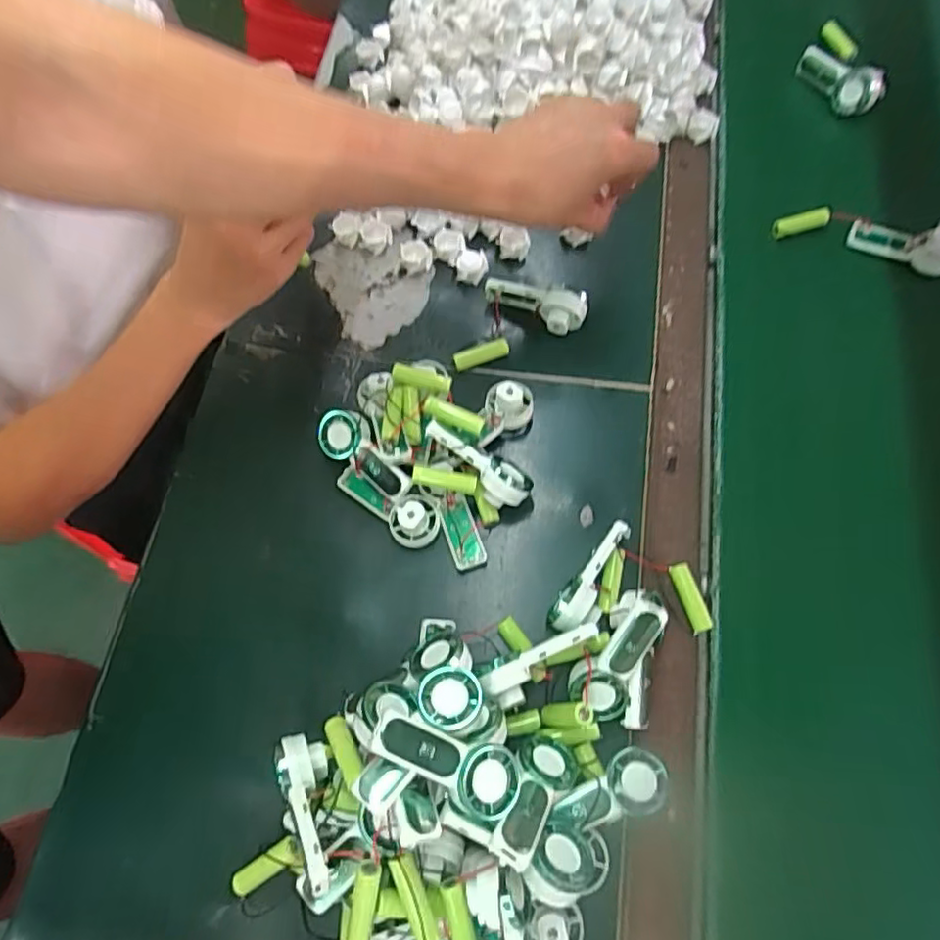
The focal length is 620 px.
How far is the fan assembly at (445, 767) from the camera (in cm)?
35.7
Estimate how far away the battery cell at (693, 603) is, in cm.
47.3
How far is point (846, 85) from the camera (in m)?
0.652
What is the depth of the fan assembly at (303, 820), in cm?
38.6
